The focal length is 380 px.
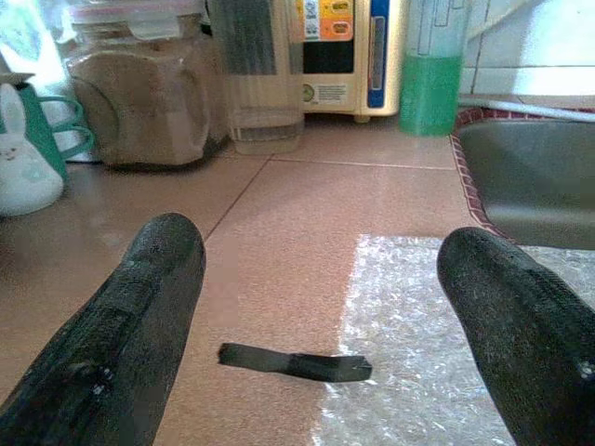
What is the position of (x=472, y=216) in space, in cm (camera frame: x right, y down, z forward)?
(12.5, -0.4, 27.4)

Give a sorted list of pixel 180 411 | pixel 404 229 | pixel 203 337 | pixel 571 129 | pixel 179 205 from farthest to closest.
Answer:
pixel 571 129, pixel 179 205, pixel 404 229, pixel 203 337, pixel 180 411

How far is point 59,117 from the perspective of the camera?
1.121ft

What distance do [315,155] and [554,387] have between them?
338 millimetres

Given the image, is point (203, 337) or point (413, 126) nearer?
point (203, 337)

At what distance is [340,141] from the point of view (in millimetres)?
411

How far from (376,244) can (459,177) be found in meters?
0.150

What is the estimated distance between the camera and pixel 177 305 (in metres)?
0.081

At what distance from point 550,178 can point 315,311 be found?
44.7 centimetres

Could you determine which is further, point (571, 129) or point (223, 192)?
point (571, 129)

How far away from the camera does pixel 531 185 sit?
504 millimetres

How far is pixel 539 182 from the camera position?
0.500 meters

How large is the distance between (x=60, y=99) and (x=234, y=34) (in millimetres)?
167

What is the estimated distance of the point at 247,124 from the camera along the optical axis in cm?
39.6

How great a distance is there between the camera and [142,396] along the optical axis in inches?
2.58

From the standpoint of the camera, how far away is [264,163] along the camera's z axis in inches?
14.86

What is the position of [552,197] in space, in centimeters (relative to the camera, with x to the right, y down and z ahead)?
(34.0, -3.4, 50.6)

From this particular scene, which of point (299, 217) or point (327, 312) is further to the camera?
point (299, 217)

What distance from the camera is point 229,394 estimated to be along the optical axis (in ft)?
0.551

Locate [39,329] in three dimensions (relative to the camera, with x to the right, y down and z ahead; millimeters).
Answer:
(-147, 60, 208)

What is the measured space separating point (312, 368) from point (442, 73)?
32.9 centimetres

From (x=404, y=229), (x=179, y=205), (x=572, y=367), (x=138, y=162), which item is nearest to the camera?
(x=572, y=367)

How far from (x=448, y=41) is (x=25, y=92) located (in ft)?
1.222
